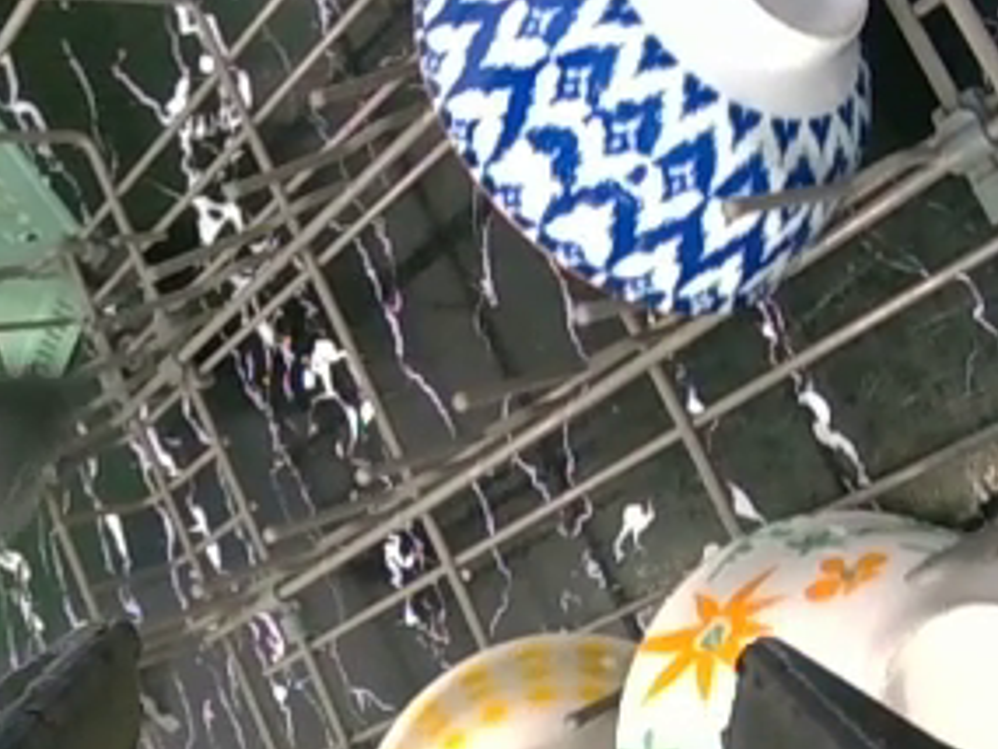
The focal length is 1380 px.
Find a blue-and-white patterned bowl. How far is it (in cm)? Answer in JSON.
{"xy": [639, 22], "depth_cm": 27.8}
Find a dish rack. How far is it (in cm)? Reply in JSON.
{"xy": [327, 502], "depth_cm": 55.7}
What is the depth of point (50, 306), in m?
0.620
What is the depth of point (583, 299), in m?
0.449
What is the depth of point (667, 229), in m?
0.293
